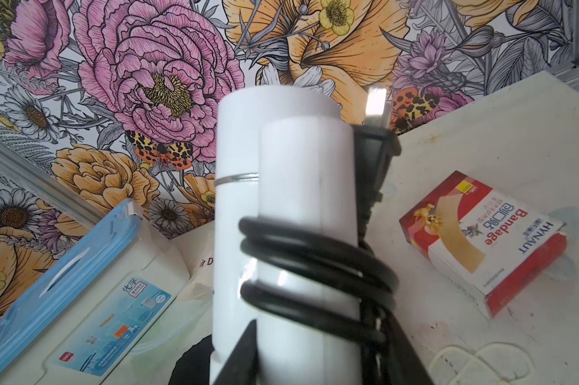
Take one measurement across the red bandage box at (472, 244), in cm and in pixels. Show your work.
Real size ≈ 11.0 cm
Edge pixels: (443, 274), (516, 200)
Apparent size = √((516 - 443)² + (274 - 200)²) = 104 px
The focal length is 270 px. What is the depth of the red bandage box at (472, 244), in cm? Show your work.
Depth = focal length · real size / apparent size = 270 · 11.0 / 104 = 28.6 cm
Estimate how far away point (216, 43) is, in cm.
50.3
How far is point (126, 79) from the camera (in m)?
0.55
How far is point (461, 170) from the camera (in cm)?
41.7
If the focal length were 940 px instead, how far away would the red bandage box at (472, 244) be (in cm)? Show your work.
Depth = focal length · real size / apparent size = 940 · 11.0 / 104 = 99.4 cm
